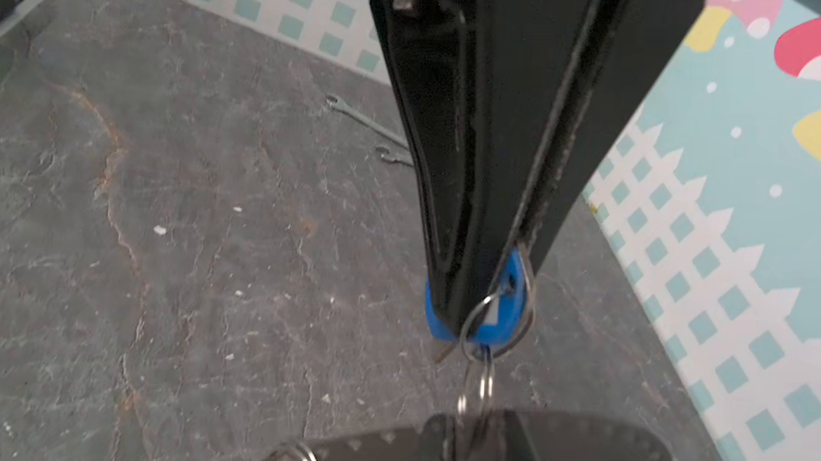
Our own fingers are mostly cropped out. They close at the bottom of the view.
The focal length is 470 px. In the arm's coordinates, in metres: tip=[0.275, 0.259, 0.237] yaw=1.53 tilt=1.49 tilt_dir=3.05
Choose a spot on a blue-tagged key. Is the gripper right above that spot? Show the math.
Blue-tagged key: at (506, 286)
Where the gripper would land: (470, 448)
Offset right in the picture ≈ -0.007 m (as if seen from straight overhead; perspective puts the point's pixel right of the landing spot)
Offset up in the picture ≈ 0.018 m
Picture right, in the arm's axes = (cos(yaw), sin(yaw)) = (cos(1.53), sin(1.53)) = (0.041, 0.999)
Picture up, in the arm's axes = (-sin(yaw), cos(yaw)) = (-0.999, 0.041)
Move = offset right * picture right + offset up * picture up = -0.007 * (0.041, 0.999) + 0.018 * (-0.999, 0.041) = (-0.018, -0.006) m
Goal = tip + move = (0.275, 0.259) + (-0.018, -0.006) = (0.257, 0.253) m
Length of the move = sqrt((-0.018)^2 + (-0.006)^2) = 0.019 m
Lined up (within 0.02 m)? 0.019 < 0.02, so yes
